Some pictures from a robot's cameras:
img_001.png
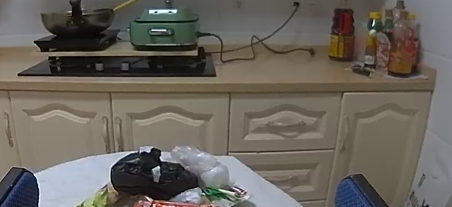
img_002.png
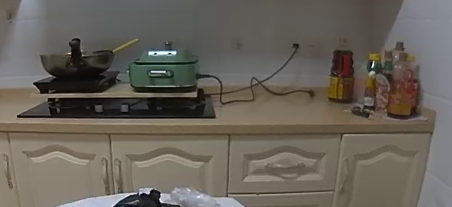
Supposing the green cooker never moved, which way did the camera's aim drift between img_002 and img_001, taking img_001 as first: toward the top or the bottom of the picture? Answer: The top
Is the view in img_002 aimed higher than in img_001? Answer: Yes
